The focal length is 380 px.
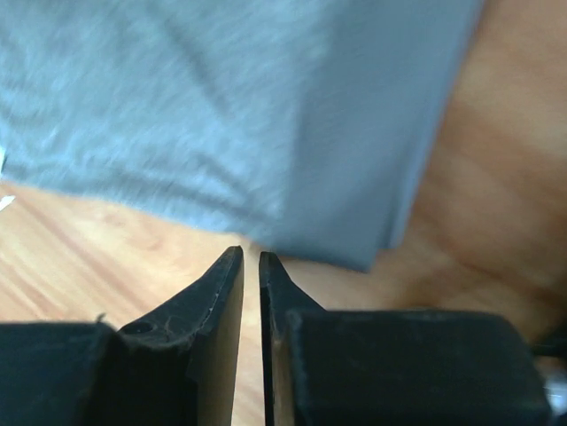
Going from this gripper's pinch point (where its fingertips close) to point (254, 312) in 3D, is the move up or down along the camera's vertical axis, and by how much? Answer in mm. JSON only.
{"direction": "down", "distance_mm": 27}

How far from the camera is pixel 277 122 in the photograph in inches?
5.16

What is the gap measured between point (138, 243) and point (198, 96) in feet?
0.264

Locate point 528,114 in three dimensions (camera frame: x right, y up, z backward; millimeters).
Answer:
(66, 27, -105)

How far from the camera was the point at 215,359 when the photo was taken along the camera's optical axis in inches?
3.32

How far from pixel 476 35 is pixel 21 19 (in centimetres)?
17.3

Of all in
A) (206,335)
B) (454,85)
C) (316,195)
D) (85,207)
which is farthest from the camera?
(85,207)

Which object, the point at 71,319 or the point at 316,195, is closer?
the point at 316,195

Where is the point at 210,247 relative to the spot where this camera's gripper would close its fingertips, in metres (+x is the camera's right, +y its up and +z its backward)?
(-0.019, 0.002, -0.015)

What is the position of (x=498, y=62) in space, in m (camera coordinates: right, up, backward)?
(0.057, 0.040, -0.103)

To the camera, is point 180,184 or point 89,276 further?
point 89,276

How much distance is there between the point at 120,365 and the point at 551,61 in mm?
118

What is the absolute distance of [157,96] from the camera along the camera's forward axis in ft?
0.472

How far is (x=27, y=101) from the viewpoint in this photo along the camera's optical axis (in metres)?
0.168

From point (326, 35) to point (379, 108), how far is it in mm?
27

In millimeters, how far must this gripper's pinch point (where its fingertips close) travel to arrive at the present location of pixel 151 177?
55

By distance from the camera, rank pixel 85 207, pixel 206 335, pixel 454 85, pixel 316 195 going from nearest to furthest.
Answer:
pixel 206 335
pixel 454 85
pixel 316 195
pixel 85 207

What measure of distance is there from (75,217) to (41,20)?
0.091 m

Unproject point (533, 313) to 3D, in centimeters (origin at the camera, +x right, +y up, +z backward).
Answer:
(8.0, -3.2, -12.5)

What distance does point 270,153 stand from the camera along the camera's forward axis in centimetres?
13.6

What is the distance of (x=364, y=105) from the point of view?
0.118m

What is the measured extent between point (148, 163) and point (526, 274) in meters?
0.143

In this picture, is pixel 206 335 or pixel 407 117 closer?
pixel 206 335

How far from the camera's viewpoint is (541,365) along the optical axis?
0.105 m

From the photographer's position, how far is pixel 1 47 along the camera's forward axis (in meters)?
0.163

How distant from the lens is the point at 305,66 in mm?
121

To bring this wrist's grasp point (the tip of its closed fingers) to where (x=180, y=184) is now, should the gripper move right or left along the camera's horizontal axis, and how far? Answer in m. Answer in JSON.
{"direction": "left", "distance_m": 0.030}
